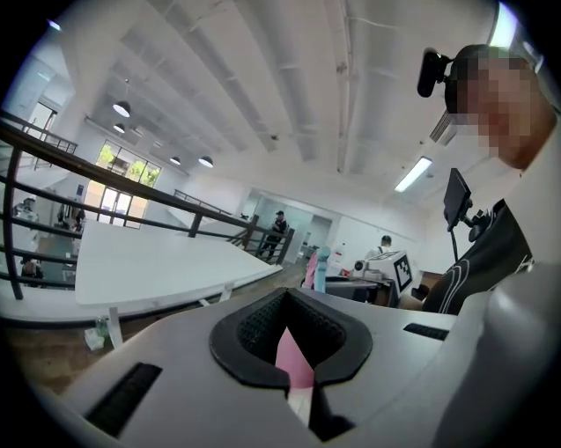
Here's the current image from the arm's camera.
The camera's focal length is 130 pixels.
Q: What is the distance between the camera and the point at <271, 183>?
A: 459.3 cm
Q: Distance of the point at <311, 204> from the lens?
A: 405.3 cm
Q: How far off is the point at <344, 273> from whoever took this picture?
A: 323.7 cm
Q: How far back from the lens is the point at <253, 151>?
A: 505.7 cm
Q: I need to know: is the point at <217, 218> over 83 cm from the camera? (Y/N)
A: Y
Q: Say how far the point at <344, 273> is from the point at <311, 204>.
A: 222.7 cm
